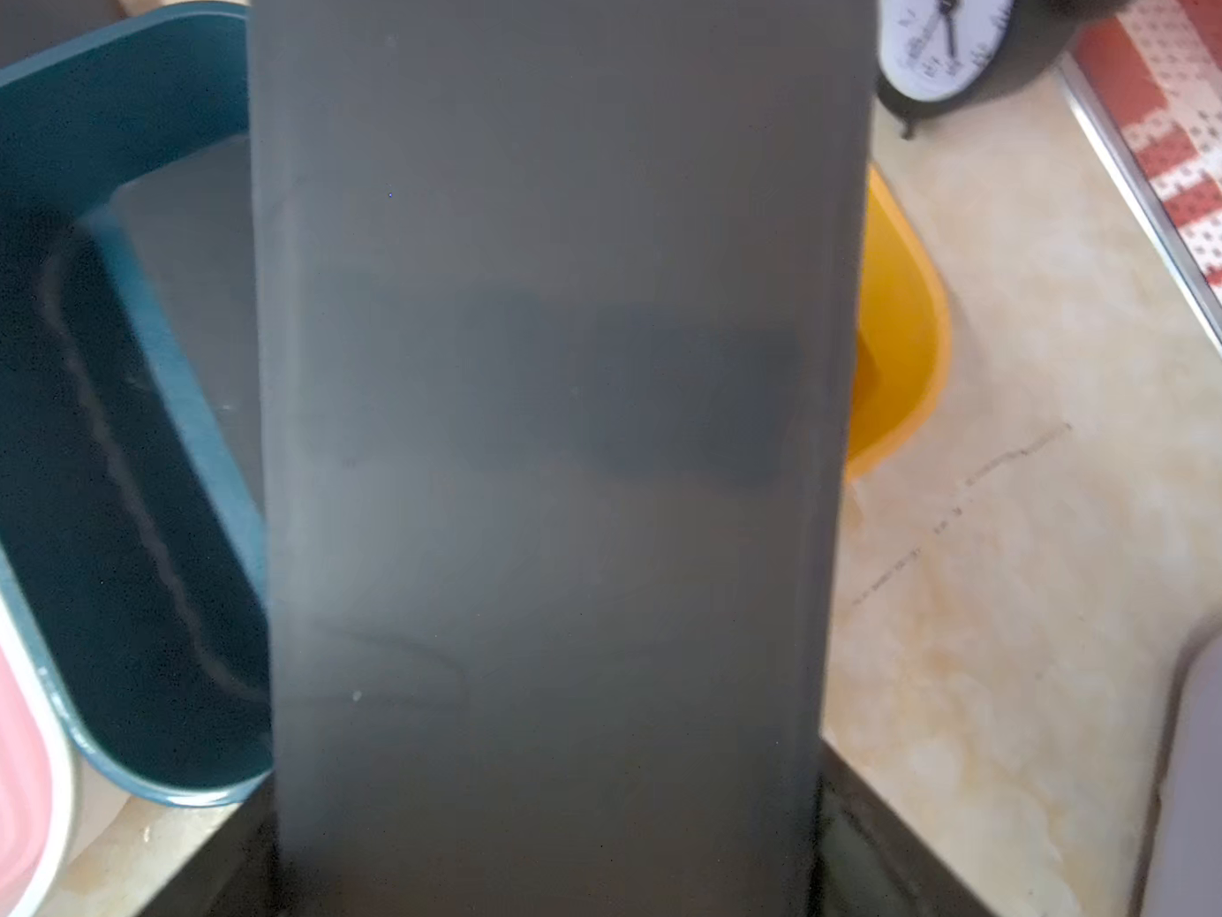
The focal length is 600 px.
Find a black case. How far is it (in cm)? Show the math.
Position in the image: (561, 130)
Edges: (264, 463), (841, 463)
Span in the image = 841 - 264 = 577 px
Actual span ≈ 6.7 cm
Distance from the camera = focal length · actual span / span in the image = 600 · 6.7 / 577 = 7.0 cm
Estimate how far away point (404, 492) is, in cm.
6.7
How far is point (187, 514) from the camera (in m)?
0.256
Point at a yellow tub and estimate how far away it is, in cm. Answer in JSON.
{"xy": [902, 318], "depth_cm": 24.4}
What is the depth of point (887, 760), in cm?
27.3
